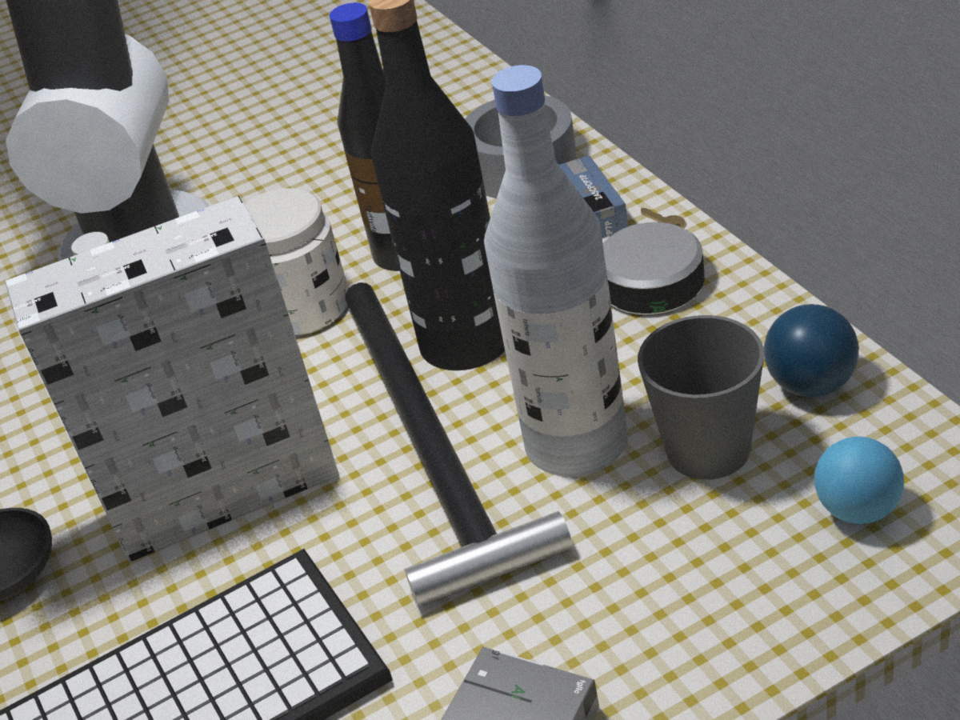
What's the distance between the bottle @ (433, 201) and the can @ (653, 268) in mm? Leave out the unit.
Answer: 204
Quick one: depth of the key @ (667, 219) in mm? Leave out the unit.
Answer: 1238
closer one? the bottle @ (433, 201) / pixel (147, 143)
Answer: bottle @ (433, 201)
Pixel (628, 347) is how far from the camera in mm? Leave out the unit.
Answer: 1126
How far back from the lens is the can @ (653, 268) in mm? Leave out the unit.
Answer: 1139
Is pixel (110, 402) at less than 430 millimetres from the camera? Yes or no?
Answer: no
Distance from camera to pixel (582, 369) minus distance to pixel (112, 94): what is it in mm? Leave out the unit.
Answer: -204
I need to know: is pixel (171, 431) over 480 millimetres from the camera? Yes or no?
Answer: yes
